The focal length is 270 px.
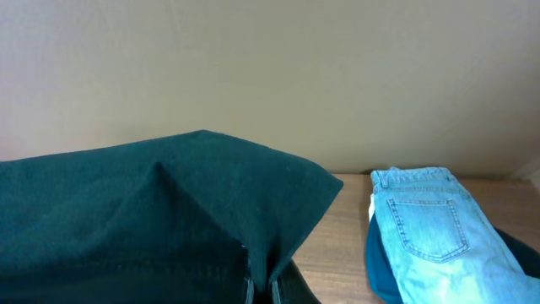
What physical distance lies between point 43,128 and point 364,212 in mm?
729

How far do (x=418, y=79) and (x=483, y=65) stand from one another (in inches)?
3.69

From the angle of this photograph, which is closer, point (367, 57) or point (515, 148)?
point (367, 57)

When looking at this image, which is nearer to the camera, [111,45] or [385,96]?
[111,45]

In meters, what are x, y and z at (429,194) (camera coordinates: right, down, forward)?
(0.344, 0.092, 0.577)

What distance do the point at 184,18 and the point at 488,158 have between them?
688 millimetres

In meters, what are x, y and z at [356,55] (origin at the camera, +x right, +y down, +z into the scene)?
(0.137, -0.148, 0.420)

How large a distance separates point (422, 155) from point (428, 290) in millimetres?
286

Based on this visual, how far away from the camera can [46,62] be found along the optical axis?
454 mm

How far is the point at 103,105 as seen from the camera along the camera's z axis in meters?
0.529

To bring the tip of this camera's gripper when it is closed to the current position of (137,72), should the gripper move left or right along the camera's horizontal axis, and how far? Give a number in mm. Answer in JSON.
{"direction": "left", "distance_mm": 220}

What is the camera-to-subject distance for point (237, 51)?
42.2 centimetres

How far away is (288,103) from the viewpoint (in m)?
0.506

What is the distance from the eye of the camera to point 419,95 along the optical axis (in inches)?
18.86

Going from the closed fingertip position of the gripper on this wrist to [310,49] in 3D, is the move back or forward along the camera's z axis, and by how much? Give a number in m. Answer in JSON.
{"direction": "forward", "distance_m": 0.320}

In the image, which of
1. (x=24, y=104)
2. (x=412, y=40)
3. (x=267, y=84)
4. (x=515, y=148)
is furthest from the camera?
(x=515, y=148)

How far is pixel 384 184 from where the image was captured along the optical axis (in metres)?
0.611

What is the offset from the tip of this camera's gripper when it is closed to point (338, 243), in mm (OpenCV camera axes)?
(146, 153, 462)

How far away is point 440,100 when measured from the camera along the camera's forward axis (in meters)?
0.488

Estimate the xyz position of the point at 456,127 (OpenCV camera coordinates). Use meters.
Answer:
(0.377, -0.047, 0.540)

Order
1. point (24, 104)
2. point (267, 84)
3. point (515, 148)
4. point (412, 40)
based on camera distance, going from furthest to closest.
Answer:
1. point (515, 148)
2. point (24, 104)
3. point (267, 84)
4. point (412, 40)

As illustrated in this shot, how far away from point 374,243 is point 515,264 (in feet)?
0.781

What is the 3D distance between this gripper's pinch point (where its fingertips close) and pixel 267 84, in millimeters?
406

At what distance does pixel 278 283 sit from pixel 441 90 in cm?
52.2

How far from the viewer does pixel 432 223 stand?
1.746 feet

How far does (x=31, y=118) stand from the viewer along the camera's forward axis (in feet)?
1.868

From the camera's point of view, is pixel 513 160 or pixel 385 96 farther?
pixel 513 160
